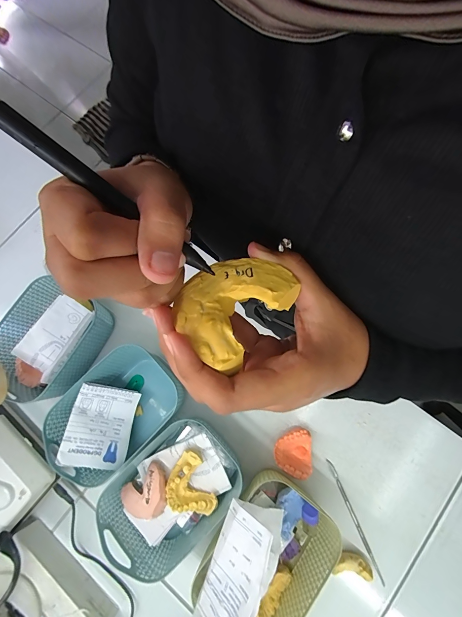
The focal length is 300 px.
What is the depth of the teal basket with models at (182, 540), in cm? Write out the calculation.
Edge pixels: (224, 442), (108, 561)
Real span ≈ 21.5 cm
Span in pixels = √((224 - 108)² + (561 - 442)²) = 166 px
Depth = focal length · real span / span in pixels = 300 · 21.5 / 166 = 38.9 cm
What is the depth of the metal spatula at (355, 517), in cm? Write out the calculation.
Edge pixels: (329, 460), (384, 587)
Real span ≈ 18.5 cm
Span in pixels = √((384 - 329)² + (587 - 460)²) = 138 px
Depth = focal length · real span / span in pixels = 300 · 18.5 / 138 = 40.2 cm
